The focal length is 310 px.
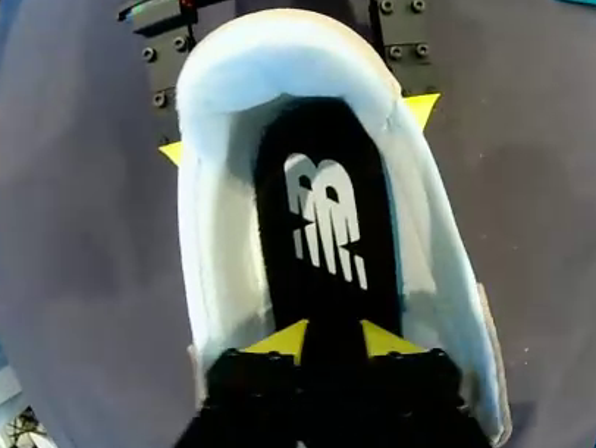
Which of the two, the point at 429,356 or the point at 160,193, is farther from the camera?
the point at 160,193

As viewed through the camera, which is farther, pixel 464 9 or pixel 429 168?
pixel 464 9

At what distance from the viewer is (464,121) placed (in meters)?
0.153

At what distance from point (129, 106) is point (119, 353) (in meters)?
0.177

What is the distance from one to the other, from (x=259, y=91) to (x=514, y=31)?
19.9 cm

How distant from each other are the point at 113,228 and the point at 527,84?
0.292 metres

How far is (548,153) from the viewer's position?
146 millimetres

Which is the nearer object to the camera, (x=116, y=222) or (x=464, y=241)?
(x=464, y=241)

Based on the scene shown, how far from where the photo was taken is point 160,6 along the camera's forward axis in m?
0.092

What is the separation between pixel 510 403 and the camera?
16.1cm

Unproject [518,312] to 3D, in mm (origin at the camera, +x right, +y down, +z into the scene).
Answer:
(140, 60, 156)

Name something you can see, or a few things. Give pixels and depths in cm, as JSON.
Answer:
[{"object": "black insole", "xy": [329, 229], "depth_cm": 12.3}]

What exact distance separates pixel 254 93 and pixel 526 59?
0.195 meters

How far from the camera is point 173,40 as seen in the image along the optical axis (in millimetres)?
101

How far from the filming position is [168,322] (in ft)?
0.604

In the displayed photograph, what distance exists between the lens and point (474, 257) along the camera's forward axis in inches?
6.22

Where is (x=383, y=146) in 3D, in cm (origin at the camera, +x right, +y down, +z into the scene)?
(2.5, -2.3, 8.5)

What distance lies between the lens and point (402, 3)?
0.316ft
